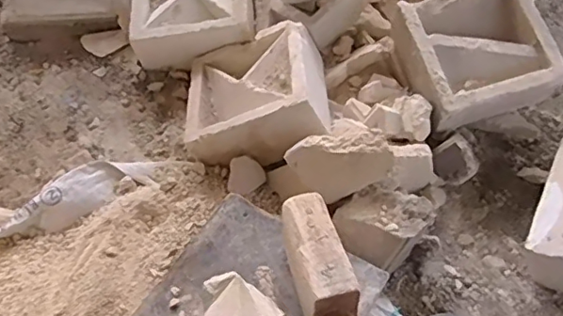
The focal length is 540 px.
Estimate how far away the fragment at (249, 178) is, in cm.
81.8
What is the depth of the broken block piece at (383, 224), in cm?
73.9
